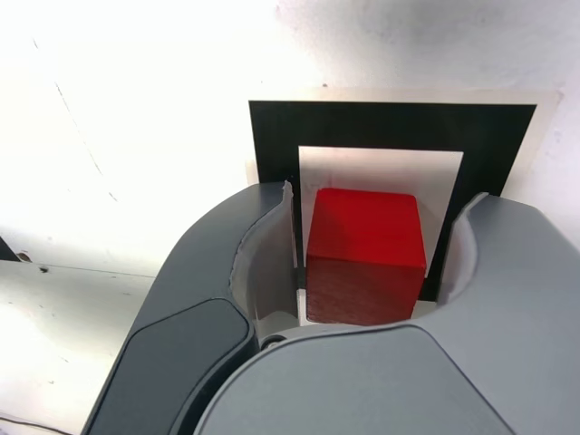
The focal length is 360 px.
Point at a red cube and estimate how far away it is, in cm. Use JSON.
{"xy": [365, 256], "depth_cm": 11.8}
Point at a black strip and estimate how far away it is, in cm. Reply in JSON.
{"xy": [488, 131], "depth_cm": 12.2}
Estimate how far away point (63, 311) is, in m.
0.262
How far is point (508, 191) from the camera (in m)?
0.134
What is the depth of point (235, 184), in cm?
15.6
